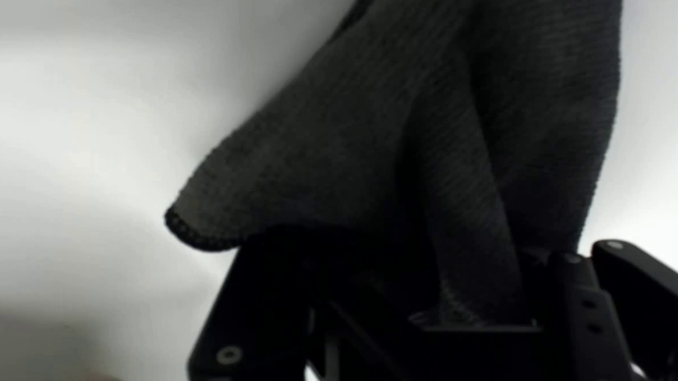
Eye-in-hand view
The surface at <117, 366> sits 153 millimetres from the camera.
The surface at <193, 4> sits 119 millimetres from the camera.
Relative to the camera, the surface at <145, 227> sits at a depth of 138 millimetres.
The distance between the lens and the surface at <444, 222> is 122 millimetres.
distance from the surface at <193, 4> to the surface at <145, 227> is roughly 70 millimetres
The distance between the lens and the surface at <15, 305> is 139 millimetres.
